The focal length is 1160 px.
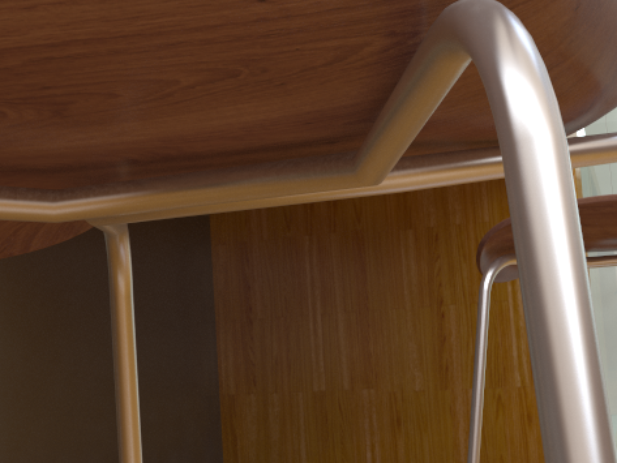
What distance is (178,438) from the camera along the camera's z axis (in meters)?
2.11

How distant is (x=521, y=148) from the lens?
0.67 feet

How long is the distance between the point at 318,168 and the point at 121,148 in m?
0.06

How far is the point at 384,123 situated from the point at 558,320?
0.13 m

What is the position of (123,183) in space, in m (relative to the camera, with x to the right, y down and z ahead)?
(-0.06, -0.02, 0.41)

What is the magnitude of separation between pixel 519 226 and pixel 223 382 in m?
2.08

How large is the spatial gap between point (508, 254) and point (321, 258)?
970 millimetres

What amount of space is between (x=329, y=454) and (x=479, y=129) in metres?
1.82

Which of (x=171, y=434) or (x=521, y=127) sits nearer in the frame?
(x=521, y=127)

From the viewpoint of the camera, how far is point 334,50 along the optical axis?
0.28 meters

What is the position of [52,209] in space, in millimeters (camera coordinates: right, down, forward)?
(-91, -8, 416)

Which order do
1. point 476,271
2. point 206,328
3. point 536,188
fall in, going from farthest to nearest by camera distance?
point 206,328 > point 476,271 > point 536,188

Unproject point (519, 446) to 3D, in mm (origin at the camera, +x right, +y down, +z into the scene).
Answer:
(367, 374, 2005)

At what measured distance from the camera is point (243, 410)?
2236 millimetres

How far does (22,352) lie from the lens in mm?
1740

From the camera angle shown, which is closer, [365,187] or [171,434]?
[365,187]

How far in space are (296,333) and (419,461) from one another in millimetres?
332

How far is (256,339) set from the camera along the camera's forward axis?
223cm

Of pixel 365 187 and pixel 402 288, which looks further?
pixel 402 288

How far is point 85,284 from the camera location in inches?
74.7

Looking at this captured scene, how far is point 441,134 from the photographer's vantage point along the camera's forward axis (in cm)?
39

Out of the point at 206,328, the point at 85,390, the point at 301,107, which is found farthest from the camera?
the point at 206,328

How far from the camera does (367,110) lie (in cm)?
34
